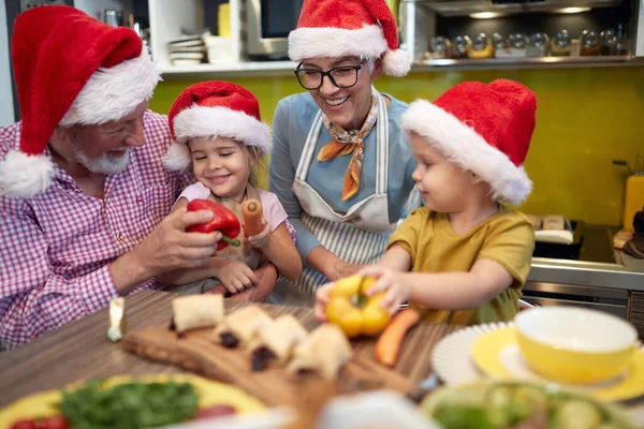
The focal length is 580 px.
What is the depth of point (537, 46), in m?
2.328
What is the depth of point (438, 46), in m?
2.409
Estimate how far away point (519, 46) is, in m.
2.352
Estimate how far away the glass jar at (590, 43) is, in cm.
226.0
